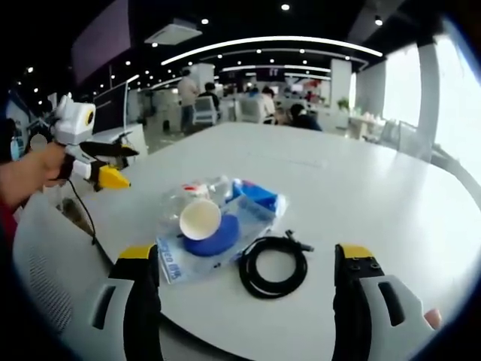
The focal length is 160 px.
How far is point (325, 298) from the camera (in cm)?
15.9
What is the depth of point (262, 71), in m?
2.754
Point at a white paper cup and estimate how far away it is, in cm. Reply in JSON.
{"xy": [201, 216], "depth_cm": 25.3}
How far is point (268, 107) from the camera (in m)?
2.494
